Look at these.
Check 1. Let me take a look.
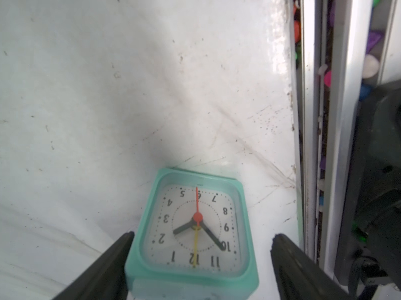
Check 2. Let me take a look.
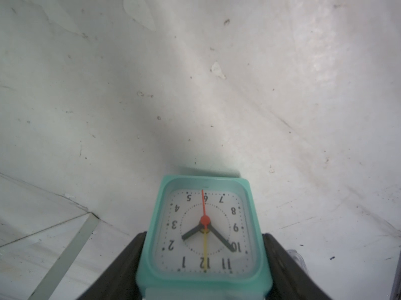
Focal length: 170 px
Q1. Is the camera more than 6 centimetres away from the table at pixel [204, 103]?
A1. yep

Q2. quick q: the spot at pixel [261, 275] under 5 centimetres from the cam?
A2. nope

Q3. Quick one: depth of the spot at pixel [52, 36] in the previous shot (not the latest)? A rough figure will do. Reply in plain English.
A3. From where the picture was taken, the spot at pixel [52, 36] in the previous shot (not the latest) is about 8 centimetres away.

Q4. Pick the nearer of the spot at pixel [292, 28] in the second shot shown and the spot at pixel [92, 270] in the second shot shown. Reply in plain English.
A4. Comparing the spot at pixel [292, 28] in the second shot shown and the spot at pixel [92, 270] in the second shot shown, the smaller distance from the camera belongs to the spot at pixel [292, 28] in the second shot shown.

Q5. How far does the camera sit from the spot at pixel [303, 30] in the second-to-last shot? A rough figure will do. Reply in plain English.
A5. The estimated depth of the spot at pixel [303, 30] in the second-to-last shot from the camera is 9 centimetres.

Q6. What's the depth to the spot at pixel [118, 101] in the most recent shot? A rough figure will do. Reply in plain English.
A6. Seen from the camera, the spot at pixel [118, 101] in the most recent shot lies at a depth of 11 centimetres.

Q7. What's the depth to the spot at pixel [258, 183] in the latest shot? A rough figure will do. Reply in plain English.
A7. The image puts the spot at pixel [258, 183] in the latest shot at a depth of 13 centimetres.

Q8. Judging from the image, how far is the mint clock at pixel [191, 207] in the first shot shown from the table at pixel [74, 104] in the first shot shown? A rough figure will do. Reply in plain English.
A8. Going straight from the mint clock at pixel [191, 207] in the first shot shown to the table at pixel [74, 104] in the first shot shown covers 9 centimetres.

